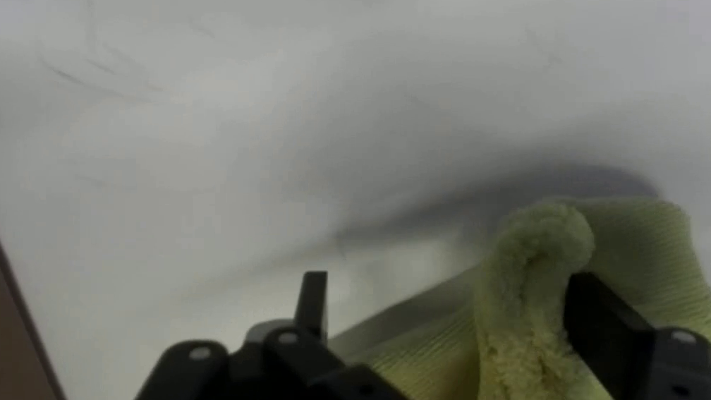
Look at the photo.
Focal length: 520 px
Depth comparison between the surface at [89, 262] and the cloth at pixel [530, 305]: which is farther?
A: the cloth at pixel [530, 305]
B: the surface at [89, 262]
Answer:
B: the surface at [89, 262]
Who's farther from the camera here, the surface at [187, 44] or the surface at [621, 288]?
A: the surface at [621, 288]
B: the surface at [187, 44]
Answer:
B: the surface at [187, 44]
Give the depth of the surface at [236, 235] relative to the camera.
A: 0.142 metres
B: 0.205 metres
Answer:
B: 0.205 metres
